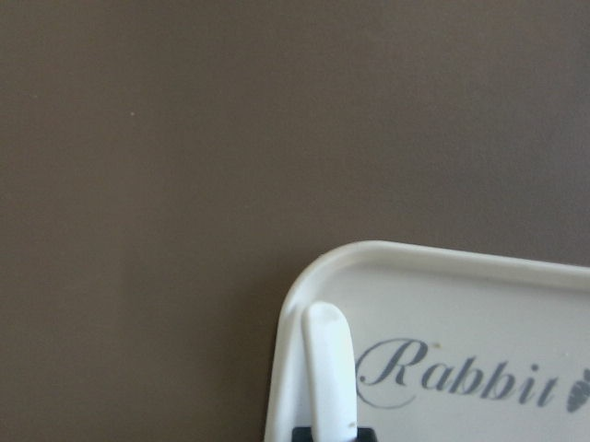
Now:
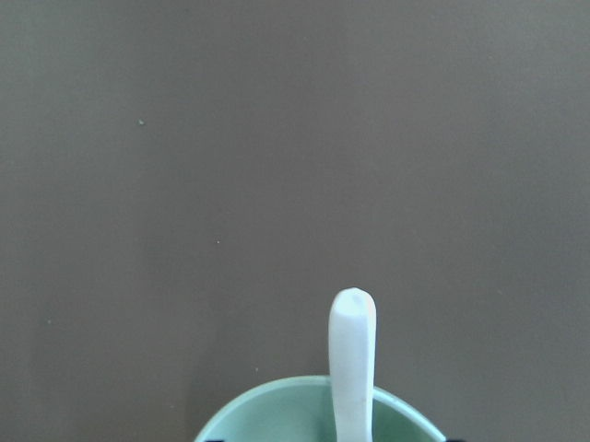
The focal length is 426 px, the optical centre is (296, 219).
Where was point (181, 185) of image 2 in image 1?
out of view
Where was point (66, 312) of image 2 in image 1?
out of view
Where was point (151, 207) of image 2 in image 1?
out of view
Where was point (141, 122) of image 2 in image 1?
out of view
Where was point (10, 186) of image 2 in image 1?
out of view
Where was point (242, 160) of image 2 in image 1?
out of view
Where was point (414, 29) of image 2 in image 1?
out of view
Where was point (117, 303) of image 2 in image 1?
out of view
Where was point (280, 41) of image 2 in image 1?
out of view
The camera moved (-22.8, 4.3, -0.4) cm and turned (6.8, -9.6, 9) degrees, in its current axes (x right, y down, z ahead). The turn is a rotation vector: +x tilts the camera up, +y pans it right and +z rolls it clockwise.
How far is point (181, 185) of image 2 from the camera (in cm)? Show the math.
Same point in image 1: out of view, so can't triangulate
Depth by eye ≈ 26.3 cm
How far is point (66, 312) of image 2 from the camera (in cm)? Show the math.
Same point in image 1: out of view, so can't triangulate
Depth by eye ≈ 27.6 cm
